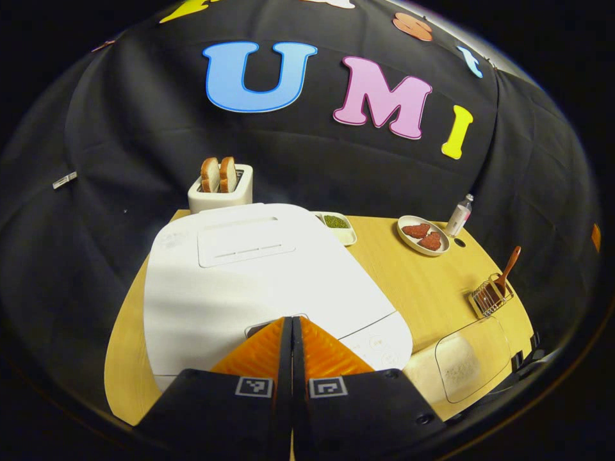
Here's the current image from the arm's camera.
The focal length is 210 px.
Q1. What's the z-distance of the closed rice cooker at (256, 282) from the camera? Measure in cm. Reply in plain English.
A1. Depth: 18.2 centimetres.

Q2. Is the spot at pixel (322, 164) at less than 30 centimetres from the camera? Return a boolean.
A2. False

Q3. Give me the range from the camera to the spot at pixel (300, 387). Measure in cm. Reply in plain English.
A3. About 6.7 centimetres from the camera.

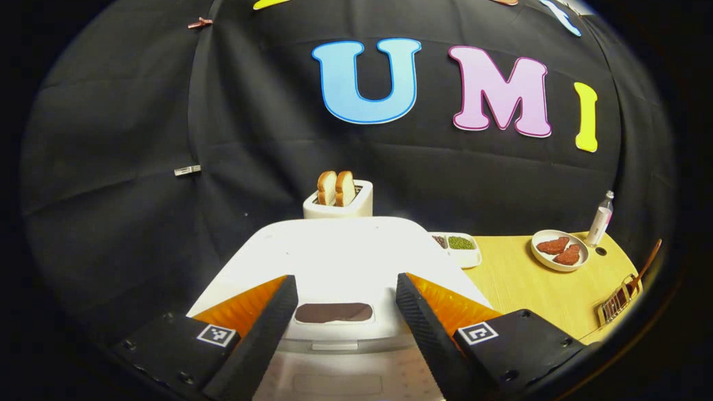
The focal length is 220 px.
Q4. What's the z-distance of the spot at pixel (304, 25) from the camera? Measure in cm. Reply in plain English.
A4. Depth: 46.7 centimetres.

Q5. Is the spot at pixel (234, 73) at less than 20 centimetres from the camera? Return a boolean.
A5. False

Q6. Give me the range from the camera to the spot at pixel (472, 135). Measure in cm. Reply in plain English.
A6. About 54.2 centimetres from the camera.

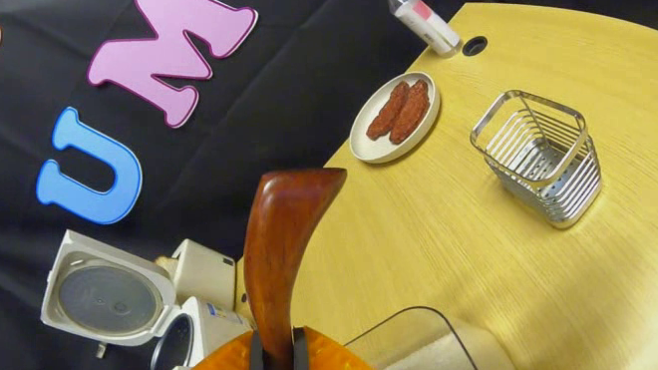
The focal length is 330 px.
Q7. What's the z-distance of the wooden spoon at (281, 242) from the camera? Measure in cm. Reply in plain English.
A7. Depth: 10.1 centimetres.

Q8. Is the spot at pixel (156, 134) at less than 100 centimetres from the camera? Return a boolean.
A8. True

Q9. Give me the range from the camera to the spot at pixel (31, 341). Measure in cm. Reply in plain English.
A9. About 58.5 centimetres from the camera.

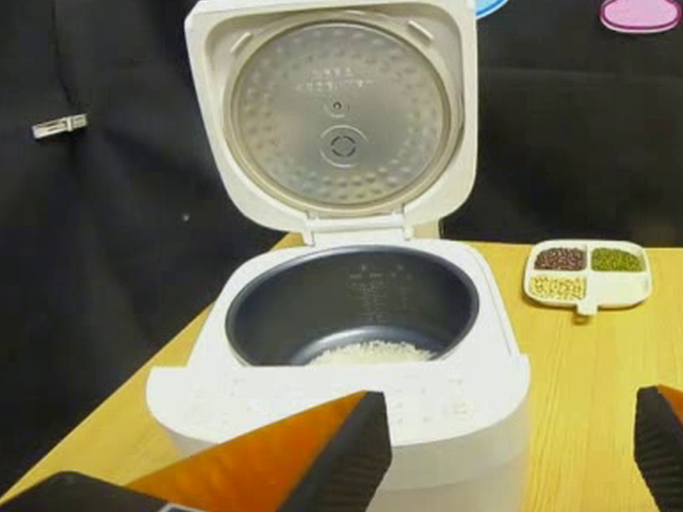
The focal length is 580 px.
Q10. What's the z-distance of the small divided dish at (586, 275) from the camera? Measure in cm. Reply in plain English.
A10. Depth: 66.0 centimetres.

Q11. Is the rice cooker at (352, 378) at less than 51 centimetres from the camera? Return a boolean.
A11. True

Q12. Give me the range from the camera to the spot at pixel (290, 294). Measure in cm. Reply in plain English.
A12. About 51.6 centimetres from the camera.

